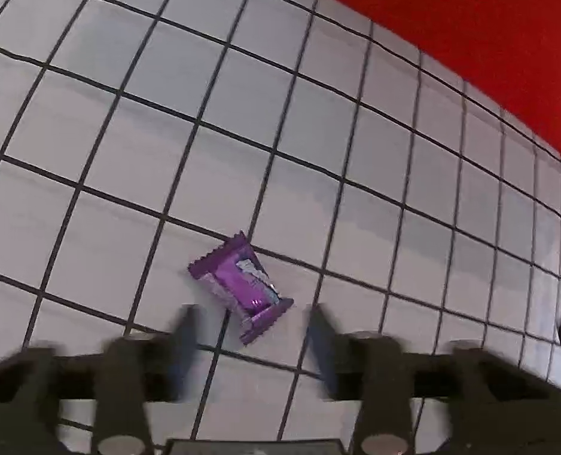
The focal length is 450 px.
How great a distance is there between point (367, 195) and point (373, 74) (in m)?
0.074

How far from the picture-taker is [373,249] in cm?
22.2

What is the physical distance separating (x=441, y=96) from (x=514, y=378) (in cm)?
22.3

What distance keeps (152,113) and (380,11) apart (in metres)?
0.152

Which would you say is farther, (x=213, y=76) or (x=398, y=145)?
(x=398, y=145)

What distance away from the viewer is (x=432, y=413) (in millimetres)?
213

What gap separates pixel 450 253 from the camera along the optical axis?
241 mm

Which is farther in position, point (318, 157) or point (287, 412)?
point (318, 157)

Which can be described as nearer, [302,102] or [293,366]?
[293,366]

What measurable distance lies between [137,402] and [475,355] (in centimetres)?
7.1

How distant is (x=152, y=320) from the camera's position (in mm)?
175

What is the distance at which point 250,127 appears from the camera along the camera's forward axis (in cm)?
20.8

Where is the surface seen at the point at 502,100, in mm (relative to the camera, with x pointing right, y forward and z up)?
(158, 280, 88)

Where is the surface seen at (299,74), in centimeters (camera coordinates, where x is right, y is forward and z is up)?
(1.0, 22.5, 8.0)

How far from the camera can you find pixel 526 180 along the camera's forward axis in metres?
0.283

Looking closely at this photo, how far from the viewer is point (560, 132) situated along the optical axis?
0.932 ft

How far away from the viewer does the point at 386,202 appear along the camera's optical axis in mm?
230
